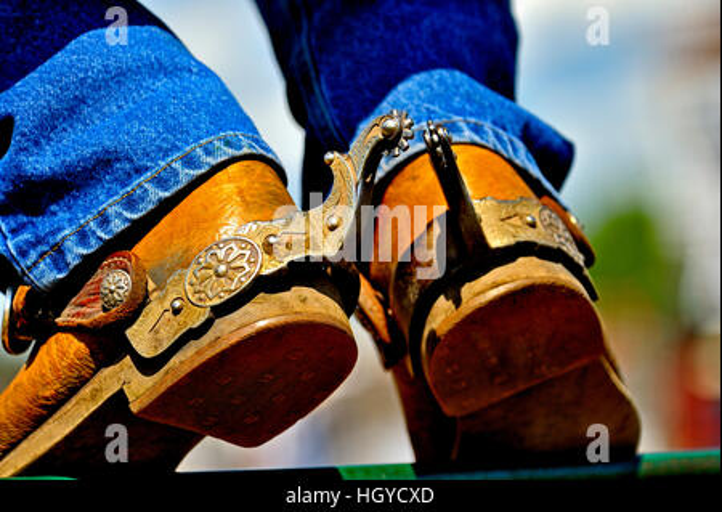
The estimated depth of the rolled denim cuff at (x=478, y=125) from the camera is 26 in.
